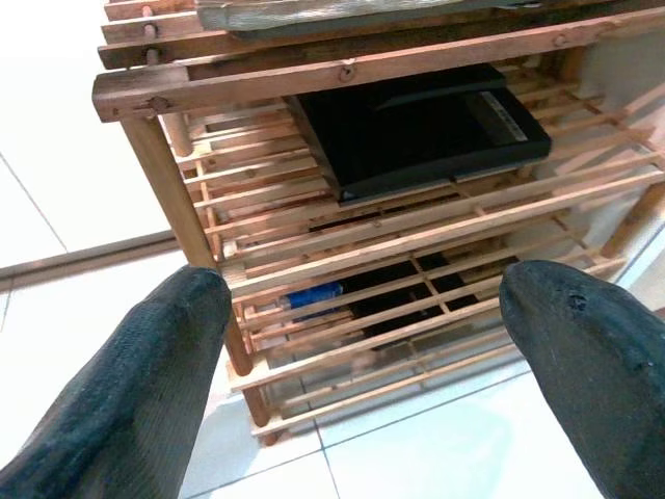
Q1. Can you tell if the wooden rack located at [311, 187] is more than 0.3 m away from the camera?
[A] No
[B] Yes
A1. B

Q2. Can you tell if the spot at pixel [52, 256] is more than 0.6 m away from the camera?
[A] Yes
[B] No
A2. A

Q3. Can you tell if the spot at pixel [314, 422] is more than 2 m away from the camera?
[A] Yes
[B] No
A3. B

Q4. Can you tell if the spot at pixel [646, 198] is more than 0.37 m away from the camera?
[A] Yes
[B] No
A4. A

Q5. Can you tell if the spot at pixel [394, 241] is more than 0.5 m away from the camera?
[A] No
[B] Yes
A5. A

